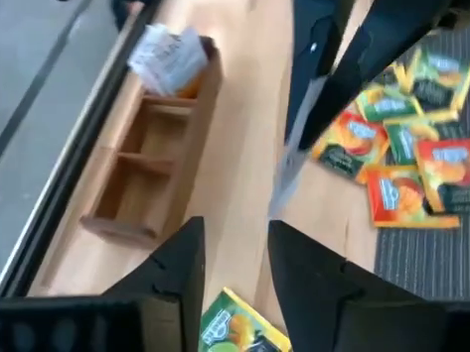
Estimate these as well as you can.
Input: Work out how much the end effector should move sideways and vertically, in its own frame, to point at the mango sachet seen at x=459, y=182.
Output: The sideways and vertical offset from the gripper's axis to the mango sachet seen at x=459, y=182 is 0.228 meters right and 0.055 meters down.
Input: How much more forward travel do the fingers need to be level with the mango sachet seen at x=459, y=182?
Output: In the pointing direction, the distance still to close between the jaws and the mango sachet seen at x=459, y=182 is 0.190 meters.
